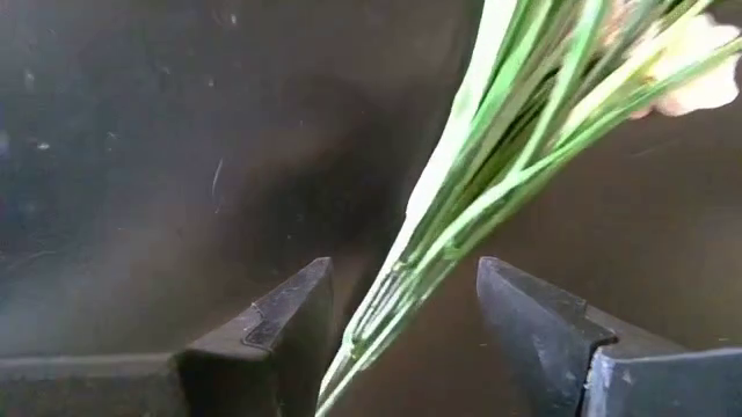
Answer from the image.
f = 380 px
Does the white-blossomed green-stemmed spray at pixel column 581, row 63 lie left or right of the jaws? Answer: right
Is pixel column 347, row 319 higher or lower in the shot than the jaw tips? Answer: lower
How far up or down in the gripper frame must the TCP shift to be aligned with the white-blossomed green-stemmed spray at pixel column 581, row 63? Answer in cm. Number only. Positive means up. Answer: +6
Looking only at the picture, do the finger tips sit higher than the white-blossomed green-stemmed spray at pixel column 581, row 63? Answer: no
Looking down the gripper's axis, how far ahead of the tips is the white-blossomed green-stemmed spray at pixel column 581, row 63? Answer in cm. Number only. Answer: 3
